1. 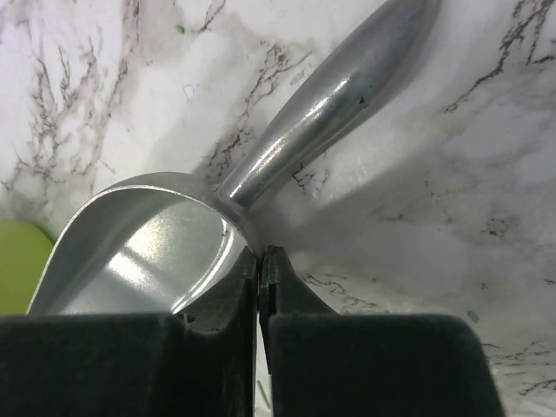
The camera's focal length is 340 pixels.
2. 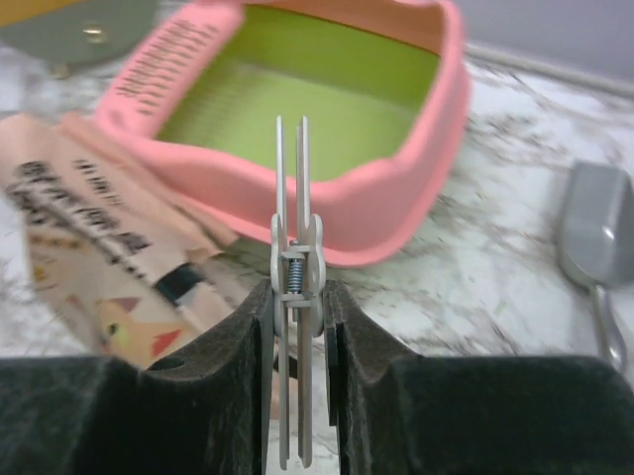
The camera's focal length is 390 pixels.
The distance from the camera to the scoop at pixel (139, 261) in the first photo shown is 17.6 centimetres.
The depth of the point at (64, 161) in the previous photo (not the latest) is 23.9 centimetres.
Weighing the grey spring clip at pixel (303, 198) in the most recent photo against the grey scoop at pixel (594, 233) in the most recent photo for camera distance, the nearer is the grey spring clip.
